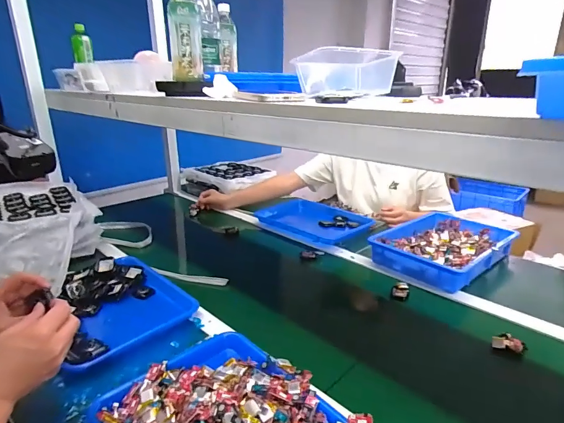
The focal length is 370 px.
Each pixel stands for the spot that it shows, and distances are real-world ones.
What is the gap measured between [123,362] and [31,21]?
971 mm

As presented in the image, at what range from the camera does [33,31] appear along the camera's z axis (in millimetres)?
1027

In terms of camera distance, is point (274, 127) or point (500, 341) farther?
point (500, 341)

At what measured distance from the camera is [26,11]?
100.5 cm

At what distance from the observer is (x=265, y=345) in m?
1.034

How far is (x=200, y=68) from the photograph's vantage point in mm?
743

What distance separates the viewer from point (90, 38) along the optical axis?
120.1 cm

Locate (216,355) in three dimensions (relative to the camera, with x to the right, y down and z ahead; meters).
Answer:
(-0.107, 0.236, 0.609)

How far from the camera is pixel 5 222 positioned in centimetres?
85.4

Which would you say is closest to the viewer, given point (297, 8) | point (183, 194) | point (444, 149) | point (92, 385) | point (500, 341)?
point (444, 149)

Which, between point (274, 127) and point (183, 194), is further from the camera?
point (183, 194)

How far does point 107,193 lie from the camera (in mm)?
1386

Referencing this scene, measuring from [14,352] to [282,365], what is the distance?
339mm

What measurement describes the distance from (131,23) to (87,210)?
0.778 m

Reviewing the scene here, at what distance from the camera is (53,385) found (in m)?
0.563

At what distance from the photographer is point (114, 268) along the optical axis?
2.765 ft

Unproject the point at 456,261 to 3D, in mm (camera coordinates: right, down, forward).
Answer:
(423, 121, 902)

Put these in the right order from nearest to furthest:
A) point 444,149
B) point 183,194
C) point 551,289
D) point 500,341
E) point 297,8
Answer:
point 444,149, point 500,341, point 551,289, point 183,194, point 297,8

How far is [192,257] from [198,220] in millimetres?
482

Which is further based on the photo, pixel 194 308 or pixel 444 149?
pixel 194 308

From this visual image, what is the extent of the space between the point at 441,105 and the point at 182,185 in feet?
3.802

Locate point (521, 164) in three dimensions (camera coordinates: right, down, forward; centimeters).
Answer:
(21.0, -4.1, 32.5)

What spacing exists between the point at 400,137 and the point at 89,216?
32.52 inches
